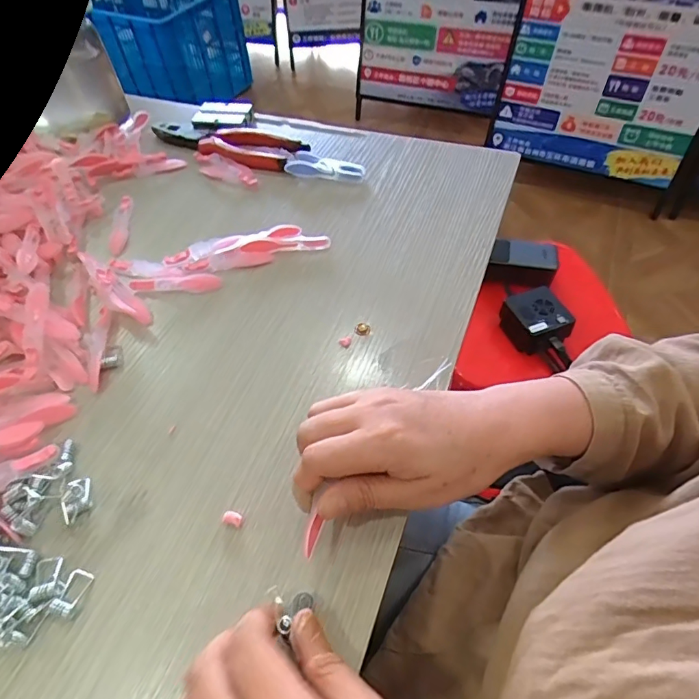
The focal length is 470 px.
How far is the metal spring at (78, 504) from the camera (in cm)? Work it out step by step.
Edge pixels: (72, 479), (73, 524)
True span ≈ 2.8 cm
Apparent span = √((73 - 72)² + (524 - 479)²) = 45 px
Depth = focal length · true span / apparent span = 470 · 2.8 / 45 = 29.2 cm
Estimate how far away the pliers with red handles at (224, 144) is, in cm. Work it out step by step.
Edge pixels: (151, 126), (287, 162)
True span ≈ 15.7 cm
Apparent span = √((287 - 151)² + (162 - 126)²) = 141 px
Depth = focal length · true span / apparent span = 470 · 15.7 / 141 = 52.3 cm
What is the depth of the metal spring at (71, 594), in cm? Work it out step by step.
Edge pixels: (87, 571), (56, 617)
True span ≈ 3.1 cm
Apparent span = √((87 - 56)² + (617 - 571)²) = 55 px
Depth = focal length · true span / apparent span = 470 · 3.1 / 55 = 26.5 cm
